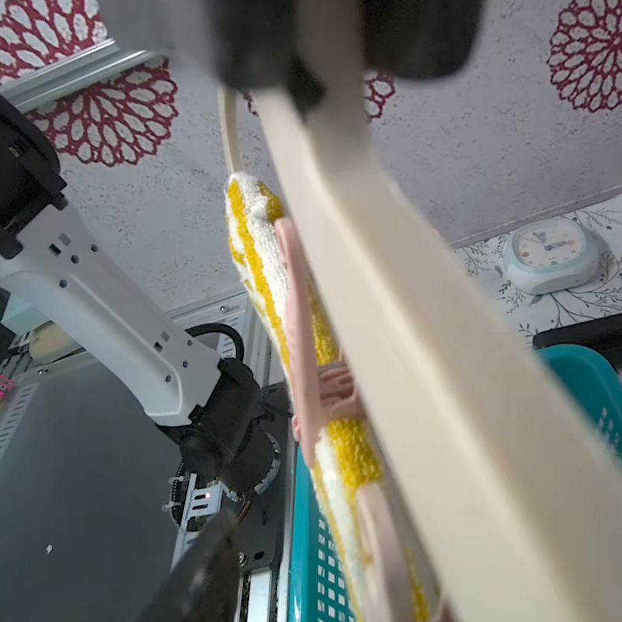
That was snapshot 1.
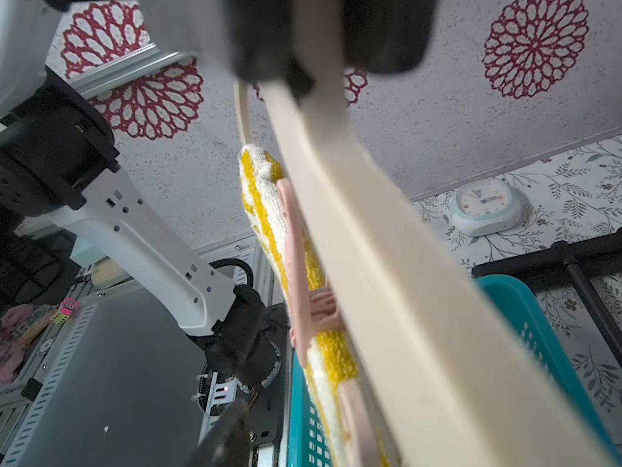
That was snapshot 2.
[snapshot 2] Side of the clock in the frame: right.
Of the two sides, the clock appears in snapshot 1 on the right.
